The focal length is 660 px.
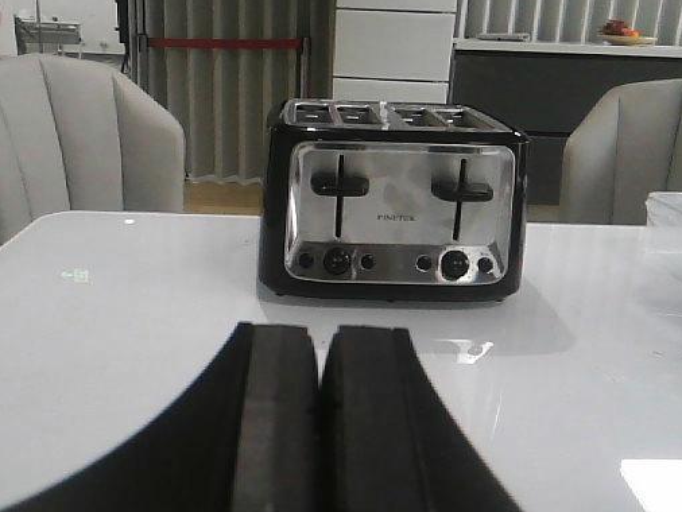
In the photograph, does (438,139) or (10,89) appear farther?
(10,89)

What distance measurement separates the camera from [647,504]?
40.7cm

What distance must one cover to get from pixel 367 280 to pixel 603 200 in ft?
4.100

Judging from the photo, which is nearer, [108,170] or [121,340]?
[121,340]

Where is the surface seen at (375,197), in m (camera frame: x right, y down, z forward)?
(0.032, -0.055, 0.623)

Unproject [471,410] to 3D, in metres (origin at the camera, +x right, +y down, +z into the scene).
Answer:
(0.094, 0.111, 0.489)

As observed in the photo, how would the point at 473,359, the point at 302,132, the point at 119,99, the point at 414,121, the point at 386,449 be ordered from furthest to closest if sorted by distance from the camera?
the point at 119,99, the point at 414,121, the point at 302,132, the point at 473,359, the point at 386,449

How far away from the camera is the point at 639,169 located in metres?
1.677

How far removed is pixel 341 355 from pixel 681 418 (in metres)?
0.472

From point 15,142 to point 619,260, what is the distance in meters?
1.214

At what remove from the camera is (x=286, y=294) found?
65.2 centimetres

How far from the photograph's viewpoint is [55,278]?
68.5 centimetres

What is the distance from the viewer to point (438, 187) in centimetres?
61.9

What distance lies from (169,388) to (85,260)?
0.976ft

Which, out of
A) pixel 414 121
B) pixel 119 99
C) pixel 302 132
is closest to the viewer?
pixel 302 132

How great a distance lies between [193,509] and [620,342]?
605mm

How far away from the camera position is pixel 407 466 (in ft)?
0.267

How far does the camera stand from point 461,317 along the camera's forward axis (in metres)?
0.641

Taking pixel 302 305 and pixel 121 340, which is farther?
pixel 302 305

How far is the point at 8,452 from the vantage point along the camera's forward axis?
41.9 centimetres

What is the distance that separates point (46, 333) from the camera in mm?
570

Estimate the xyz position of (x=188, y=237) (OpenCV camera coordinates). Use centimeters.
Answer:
(-19.1, -2.3, 82.1)

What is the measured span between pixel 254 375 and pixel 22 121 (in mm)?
1513
